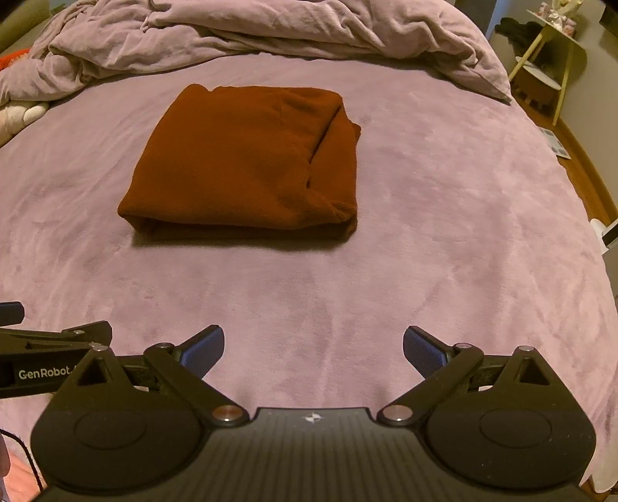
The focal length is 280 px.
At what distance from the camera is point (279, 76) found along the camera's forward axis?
437 mm

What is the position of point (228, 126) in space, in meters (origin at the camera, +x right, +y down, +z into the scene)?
(-0.098, -0.154, 0.300)

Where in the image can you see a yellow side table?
[564, 37]

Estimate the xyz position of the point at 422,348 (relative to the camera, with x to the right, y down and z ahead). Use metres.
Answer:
(0.044, 0.036, 0.106)

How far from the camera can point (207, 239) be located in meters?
0.28

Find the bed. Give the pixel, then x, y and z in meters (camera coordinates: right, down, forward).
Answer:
[443,231], at (0.138, -0.029, 0.280)

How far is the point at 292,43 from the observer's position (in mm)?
464

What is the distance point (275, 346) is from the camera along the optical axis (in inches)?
9.18

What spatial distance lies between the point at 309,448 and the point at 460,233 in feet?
0.93

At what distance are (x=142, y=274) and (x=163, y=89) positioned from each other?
0.41 m

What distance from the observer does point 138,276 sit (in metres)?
0.25

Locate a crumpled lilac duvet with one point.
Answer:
(270, 34)

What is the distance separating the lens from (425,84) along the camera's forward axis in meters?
0.42

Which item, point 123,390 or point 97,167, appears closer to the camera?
point 123,390

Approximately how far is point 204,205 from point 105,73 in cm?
66.8

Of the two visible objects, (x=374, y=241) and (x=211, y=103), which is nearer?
(x=374, y=241)

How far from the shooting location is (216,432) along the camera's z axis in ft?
0.16

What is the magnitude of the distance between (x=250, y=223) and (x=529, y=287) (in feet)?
0.96

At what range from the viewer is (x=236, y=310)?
0.24 m

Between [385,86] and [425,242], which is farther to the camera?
[385,86]
